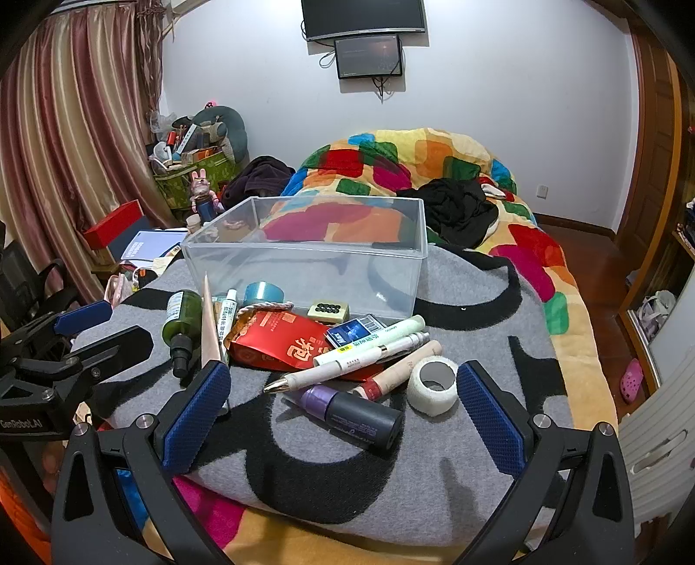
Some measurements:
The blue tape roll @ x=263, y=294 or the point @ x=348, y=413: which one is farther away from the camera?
That's the blue tape roll.

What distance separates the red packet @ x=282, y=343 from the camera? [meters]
Approximately 0.211m.

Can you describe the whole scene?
A gripper's two jaws reach in over a bed, where a mix of small items such as bottles, tubes, pens and a roll of white tape lies on a grey and black cloth. Behind them are an empty clear container and a colourful patterned cover. Further back are a pale wall with screens on it, a striped curtain on the left and a wooden door on the right.

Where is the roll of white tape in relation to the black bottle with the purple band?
The roll of white tape is next to the bottle, on its right.

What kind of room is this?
A bedroom

